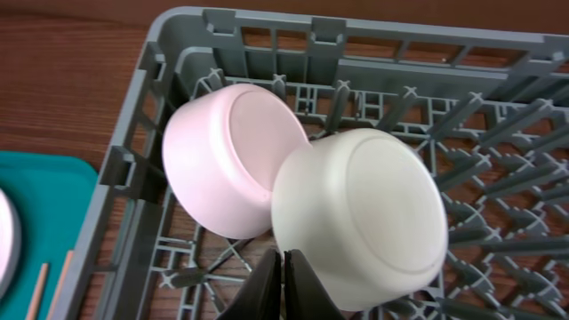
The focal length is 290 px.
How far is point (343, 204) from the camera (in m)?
0.146
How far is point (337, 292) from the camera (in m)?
0.154
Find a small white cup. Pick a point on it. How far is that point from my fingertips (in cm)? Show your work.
Where the fingertips would meet: at (281, 264), depth ≈ 9.5 cm
Small white cup: at (358, 212), depth ≈ 14.7 cm
Ahead = object depth - fingertip depth = 14.7 - 9.5 = 5.2 cm
Right of the fingertips ≈ 3.9 cm
Down from the fingertips ≈ -0.7 cm
Distance = sqrt(ahead^2 + right^2 + down^2) = sqrt(5.2^2 + 3.9^2 + (-0.7)^2) = 6.5 cm
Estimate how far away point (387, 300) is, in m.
0.152
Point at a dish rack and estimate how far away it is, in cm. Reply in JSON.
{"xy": [459, 88], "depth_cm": 28.6}
